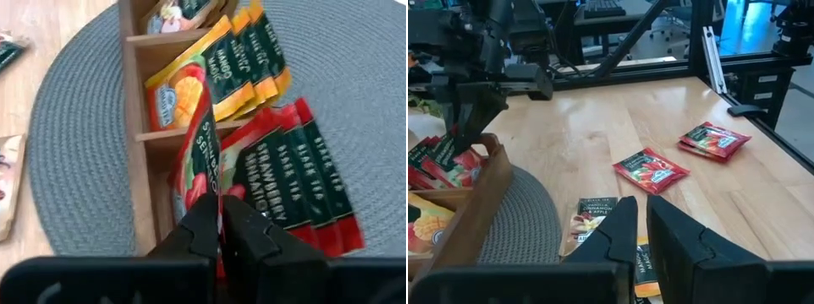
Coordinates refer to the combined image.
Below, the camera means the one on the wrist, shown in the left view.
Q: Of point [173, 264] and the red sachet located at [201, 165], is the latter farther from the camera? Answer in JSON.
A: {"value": true}
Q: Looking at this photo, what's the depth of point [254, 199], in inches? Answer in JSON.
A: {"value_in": 4.7}
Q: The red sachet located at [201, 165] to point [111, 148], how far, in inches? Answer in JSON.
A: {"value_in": 4.0}
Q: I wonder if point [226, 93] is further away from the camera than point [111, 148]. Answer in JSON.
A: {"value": false}
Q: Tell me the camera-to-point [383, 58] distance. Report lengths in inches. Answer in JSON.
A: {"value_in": 9.8}
